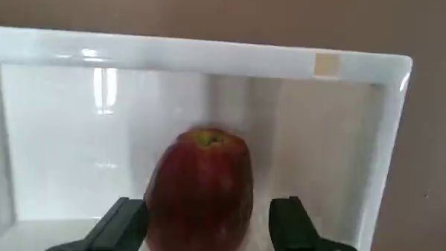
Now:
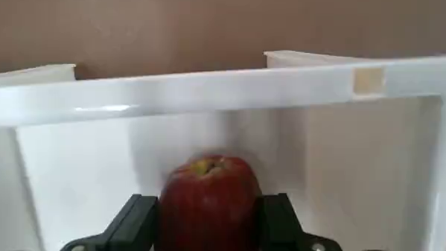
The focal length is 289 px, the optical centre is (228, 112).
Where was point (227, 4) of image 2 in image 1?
[222, 4]
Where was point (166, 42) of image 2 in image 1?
[161, 30]
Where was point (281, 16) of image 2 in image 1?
[269, 23]
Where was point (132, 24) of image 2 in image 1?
[133, 9]
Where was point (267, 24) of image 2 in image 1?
[255, 28]
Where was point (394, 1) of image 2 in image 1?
[367, 26]
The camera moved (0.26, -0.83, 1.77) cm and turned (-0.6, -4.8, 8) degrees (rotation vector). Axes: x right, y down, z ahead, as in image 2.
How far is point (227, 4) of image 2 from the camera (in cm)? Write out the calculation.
Same point in image 1: (222, 4)
Lens distortion: small
Corrected for the turn = (222, 4) rotated by (0.6, 4.8, -8) degrees = (231, 1)
Shift in x = 231 − 227 = 4 px, too small to triangulate
Depth ≈ 18.1 cm
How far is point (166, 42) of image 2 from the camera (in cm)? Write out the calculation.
Same point in image 1: (161, 30)
Lens distortion: small
Corrected for the turn = (161, 30) rotated by (0.6, 4.8, -8) degrees = (175, 36)
Shift in x = 175 − 166 = 9 px, too small to triangulate
Depth ≈ 18.3 cm
